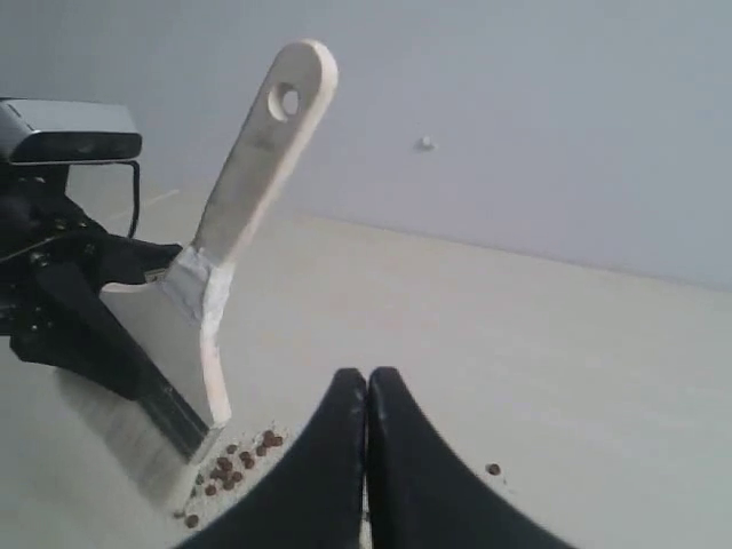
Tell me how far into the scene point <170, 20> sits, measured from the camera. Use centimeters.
84.6cm

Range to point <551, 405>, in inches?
17.9in

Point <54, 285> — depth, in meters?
0.282m

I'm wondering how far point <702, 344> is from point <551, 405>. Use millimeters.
162mm

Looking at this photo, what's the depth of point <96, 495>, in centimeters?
41.6cm

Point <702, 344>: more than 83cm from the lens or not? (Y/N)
N

